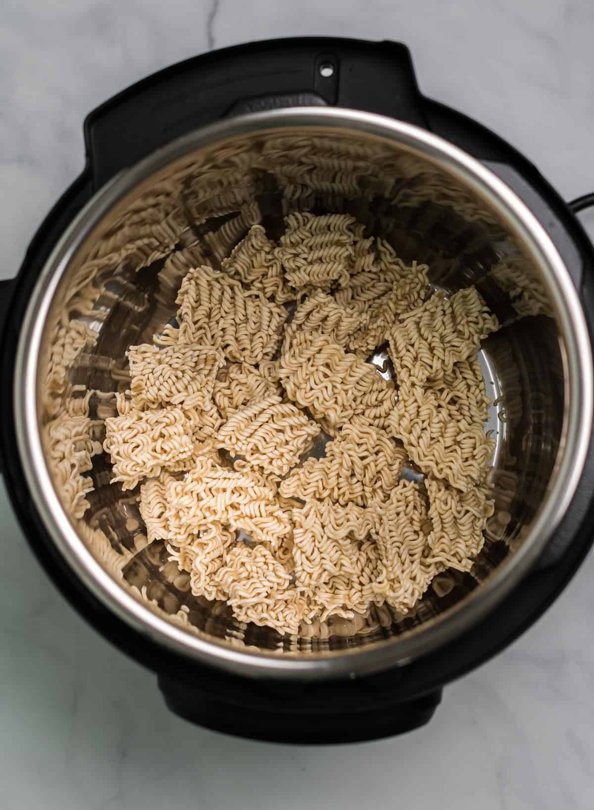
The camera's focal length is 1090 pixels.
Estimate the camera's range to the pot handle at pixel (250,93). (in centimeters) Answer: Around 46.4 centimeters.
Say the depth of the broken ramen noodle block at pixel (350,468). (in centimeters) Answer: Around 53.4 centimeters.
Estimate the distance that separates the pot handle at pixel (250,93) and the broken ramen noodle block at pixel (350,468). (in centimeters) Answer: Around 18.3 centimeters.
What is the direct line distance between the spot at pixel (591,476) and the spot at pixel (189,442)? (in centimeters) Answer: Around 18.8 centimeters.
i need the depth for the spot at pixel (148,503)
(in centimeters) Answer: Around 52.8 centimeters.
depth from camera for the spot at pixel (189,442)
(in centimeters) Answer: Around 52.6 centimeters.
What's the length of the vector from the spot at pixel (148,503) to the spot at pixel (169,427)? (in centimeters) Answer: Around 3.8 centimeters.
